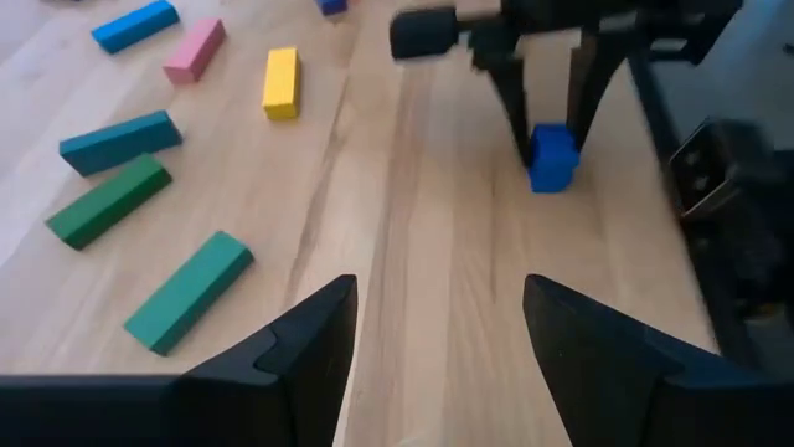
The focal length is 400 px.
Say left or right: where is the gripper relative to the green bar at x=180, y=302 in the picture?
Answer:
right
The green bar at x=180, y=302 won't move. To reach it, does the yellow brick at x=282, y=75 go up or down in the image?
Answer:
down
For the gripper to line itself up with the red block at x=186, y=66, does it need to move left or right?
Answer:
left
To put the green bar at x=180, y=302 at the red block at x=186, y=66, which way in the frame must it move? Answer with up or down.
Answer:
up
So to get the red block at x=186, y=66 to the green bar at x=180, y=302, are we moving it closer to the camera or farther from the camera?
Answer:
closer
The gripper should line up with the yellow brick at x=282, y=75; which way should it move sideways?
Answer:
left
